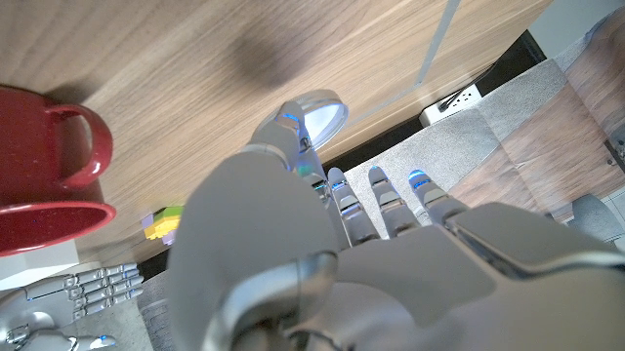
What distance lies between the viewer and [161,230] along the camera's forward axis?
0.454 metres

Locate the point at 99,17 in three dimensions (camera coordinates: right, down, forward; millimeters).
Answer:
(-123, -89, 124)

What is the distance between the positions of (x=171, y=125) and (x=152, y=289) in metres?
0.870

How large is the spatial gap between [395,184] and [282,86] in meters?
0.480

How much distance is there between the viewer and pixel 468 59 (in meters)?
0.423

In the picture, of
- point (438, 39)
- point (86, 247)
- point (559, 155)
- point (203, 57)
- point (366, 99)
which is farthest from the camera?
point (559, 155)

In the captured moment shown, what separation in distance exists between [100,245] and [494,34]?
87.8 cm

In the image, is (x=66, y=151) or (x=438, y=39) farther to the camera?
(x=438, y=39)

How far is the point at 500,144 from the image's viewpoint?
1.895 feet

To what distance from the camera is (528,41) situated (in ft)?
1.908

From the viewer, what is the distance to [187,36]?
155 mm

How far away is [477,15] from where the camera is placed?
29.0 centimetres

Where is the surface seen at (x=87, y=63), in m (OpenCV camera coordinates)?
(-0.150, -0.075, 0.143)

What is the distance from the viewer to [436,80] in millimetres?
452

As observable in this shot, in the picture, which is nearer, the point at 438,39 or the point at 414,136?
the point at 438,39

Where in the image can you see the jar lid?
(322, 114)

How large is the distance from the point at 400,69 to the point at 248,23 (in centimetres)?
26.1

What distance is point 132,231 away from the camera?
50.1cm
